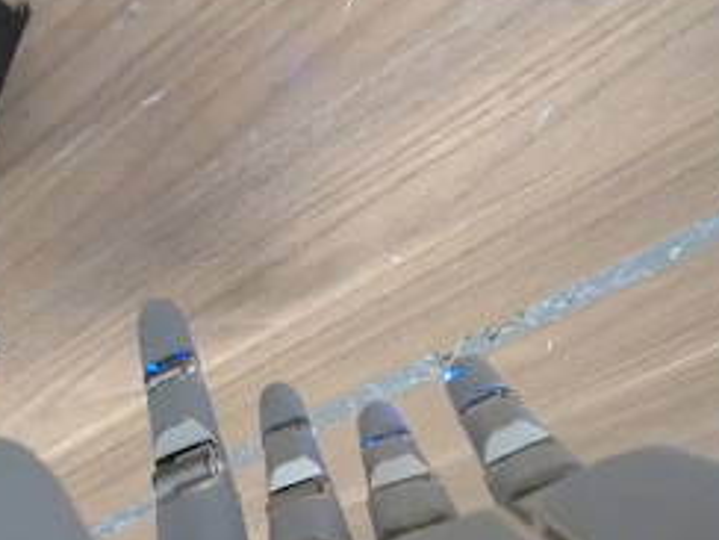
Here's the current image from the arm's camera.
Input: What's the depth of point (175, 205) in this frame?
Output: Relative to the camera, point (175, 205) sits at a depth of 0.226 m.
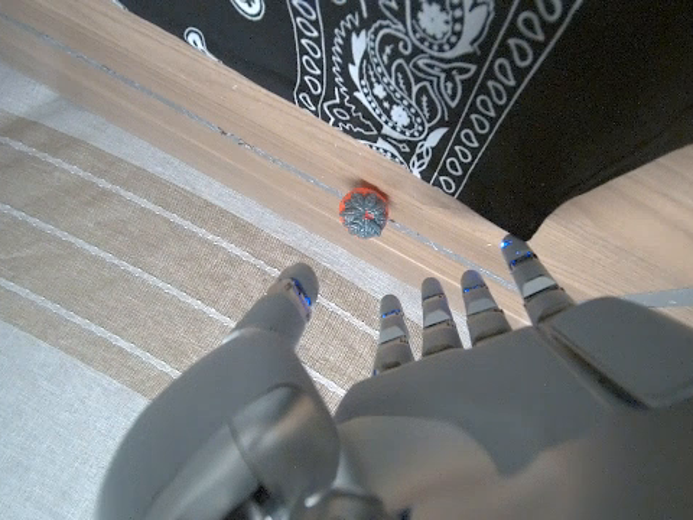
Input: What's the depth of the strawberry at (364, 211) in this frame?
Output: Relative to the camera, the strawberry at (364, 211) sits at a depth of 0.267 m.
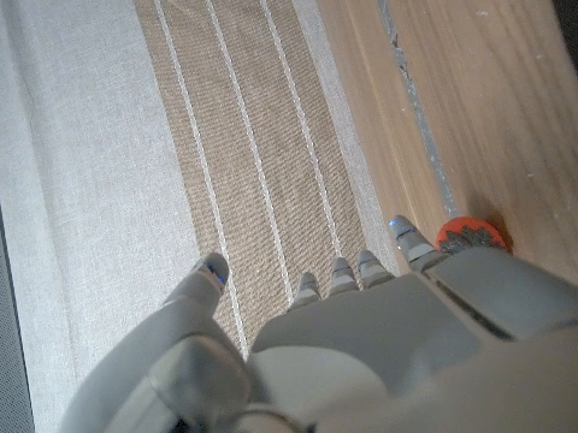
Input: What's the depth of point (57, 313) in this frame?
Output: Relative to the camera, point (57, 313) sits at a depth of 0.553 m.
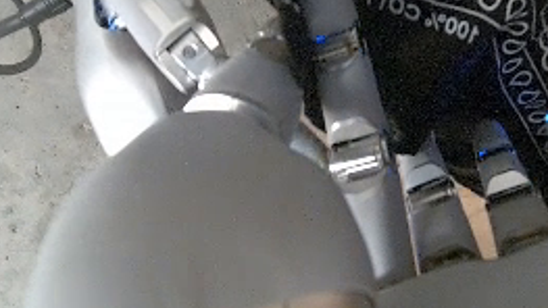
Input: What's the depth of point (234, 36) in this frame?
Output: Relative to the camera, point (234, 36) sits at a depth of 0.763 m.
